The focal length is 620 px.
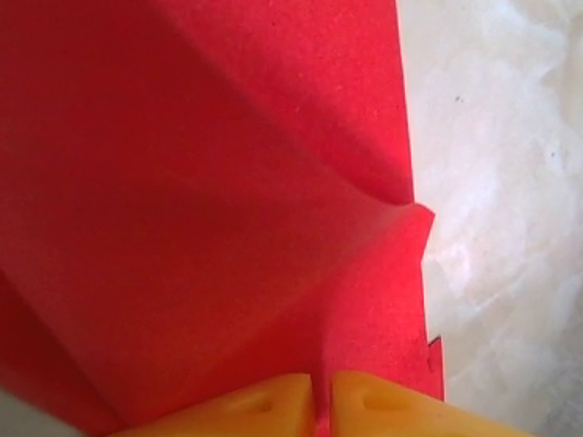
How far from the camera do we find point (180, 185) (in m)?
0.069

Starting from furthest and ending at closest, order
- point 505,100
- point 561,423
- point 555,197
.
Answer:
point 561,423 → point 555,197 → point 505,100

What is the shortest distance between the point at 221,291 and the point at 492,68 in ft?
0.194

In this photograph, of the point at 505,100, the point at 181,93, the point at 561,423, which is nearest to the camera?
the point at 181,93

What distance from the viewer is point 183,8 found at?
6.2 centimetres

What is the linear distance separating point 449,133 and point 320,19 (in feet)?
0.117

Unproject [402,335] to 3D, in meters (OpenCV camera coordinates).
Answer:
(0.019, 0.019, 0.105)

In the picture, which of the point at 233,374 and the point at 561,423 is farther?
the point at 561,423

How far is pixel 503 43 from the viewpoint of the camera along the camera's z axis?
0.101m

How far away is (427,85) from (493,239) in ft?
0.132

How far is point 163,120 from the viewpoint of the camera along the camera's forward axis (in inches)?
2.55

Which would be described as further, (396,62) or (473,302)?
(473,302)

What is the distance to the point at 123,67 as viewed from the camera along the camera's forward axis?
0.060m

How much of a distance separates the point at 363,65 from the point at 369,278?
0.106 ft

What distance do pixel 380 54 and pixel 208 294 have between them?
38 mm

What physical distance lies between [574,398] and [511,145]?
96 mm

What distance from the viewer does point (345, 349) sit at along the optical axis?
9.6 centimetres

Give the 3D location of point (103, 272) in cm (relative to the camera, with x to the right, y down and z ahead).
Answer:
(-2.0, 0.6, 6.6)

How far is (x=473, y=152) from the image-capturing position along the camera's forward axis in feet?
0.345

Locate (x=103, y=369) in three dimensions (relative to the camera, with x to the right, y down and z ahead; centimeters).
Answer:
(-2.1, 1.7, 7.1)

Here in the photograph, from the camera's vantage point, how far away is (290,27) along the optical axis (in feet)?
0.232

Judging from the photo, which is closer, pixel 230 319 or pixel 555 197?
pixel 230 319

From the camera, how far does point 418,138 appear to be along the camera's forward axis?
94 millimetres
